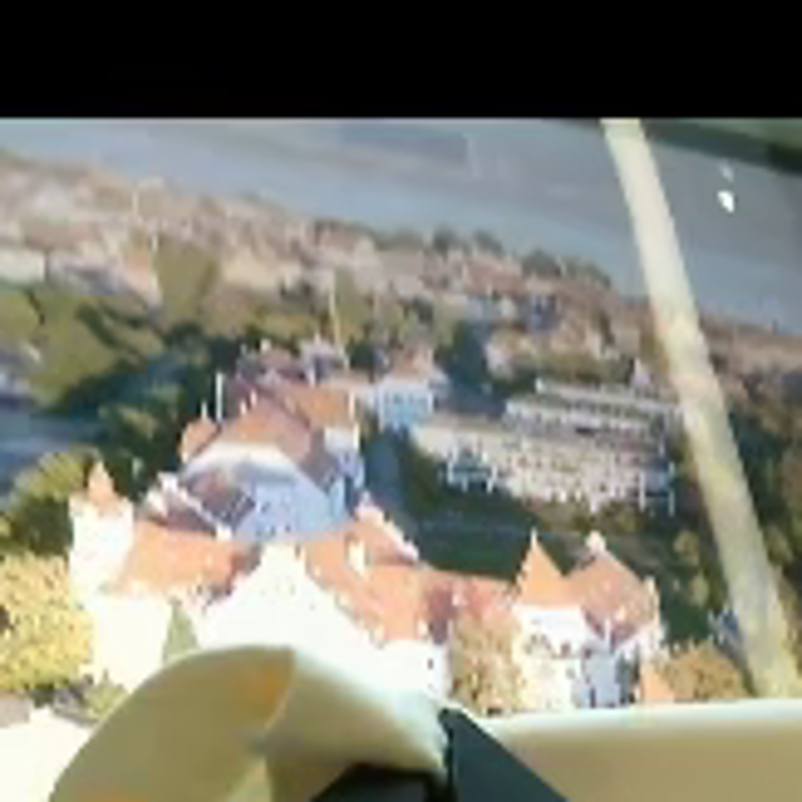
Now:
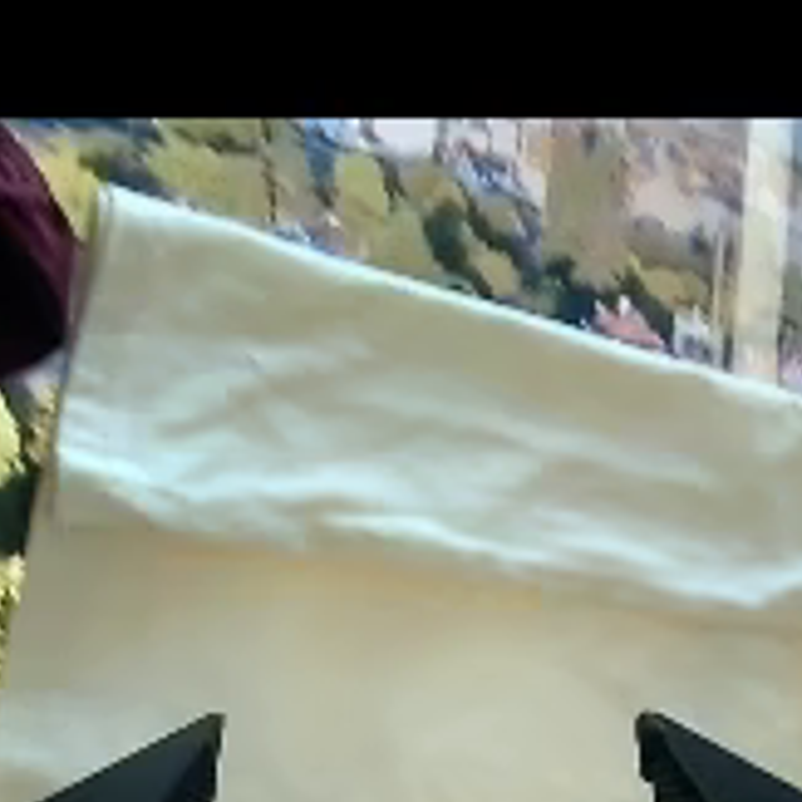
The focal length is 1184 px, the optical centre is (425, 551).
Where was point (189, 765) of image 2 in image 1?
on the gripper
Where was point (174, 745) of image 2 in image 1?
on the gripper
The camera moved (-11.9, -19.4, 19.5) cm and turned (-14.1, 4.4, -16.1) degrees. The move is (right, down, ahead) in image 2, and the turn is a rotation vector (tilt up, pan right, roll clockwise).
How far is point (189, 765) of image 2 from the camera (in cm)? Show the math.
Match in image 1: it moves with the camera, so can't triangulate
Depth ≈ 14.1 cm
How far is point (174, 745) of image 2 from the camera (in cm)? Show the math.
Match in image 1: it moves with the camera, so can't triangulate
Depth ≈ 13.8 cm
